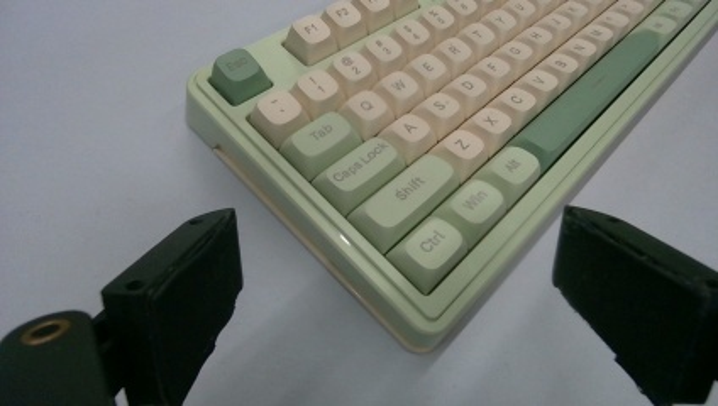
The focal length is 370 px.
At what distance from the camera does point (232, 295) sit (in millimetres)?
87

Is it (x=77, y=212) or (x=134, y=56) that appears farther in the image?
(x=134, y=56)

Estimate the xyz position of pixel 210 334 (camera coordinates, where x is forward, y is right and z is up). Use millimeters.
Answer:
(78, -31, -28)

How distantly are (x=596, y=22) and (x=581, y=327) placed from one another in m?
0.159

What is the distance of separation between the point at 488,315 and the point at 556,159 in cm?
6.9

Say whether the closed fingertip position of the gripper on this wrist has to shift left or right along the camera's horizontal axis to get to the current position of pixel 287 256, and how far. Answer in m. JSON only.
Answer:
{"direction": "left", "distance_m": 0.038}

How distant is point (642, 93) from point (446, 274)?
0.143m

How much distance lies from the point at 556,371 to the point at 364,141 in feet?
0.349

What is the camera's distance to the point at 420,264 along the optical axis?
0.113 meters

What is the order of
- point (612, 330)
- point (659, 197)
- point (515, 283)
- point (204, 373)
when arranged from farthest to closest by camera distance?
point (659, 197)
point (515, 283)
point (204, 373)
point (612, 330)

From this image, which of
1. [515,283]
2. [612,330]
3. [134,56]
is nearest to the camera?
[612,330]

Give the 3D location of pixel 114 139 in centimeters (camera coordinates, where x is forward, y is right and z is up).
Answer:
(17.1, -11.4, 3.0)

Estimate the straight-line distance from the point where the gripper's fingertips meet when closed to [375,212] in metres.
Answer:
0.011

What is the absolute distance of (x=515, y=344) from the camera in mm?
128

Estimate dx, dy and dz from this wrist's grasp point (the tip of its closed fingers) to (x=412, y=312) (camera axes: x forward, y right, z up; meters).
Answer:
(0.000, 0.006, -0.027)

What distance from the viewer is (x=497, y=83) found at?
161mm

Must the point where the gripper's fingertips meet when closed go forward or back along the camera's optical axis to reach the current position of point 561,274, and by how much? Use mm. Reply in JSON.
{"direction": "back", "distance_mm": 23}

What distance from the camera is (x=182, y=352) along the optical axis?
0.223 ft

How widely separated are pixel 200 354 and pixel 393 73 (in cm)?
12.8

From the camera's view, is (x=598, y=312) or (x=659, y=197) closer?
(x=598, y=312)

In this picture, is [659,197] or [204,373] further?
[659,197]

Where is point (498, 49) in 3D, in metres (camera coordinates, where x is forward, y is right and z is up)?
(0.174, 0.067, 0.073)

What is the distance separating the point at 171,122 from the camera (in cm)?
17.9

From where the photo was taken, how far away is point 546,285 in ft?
0.463

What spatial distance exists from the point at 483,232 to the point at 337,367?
67 mm

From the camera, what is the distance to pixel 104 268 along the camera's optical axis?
0.137 metres

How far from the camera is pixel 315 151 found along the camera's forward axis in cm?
13.2
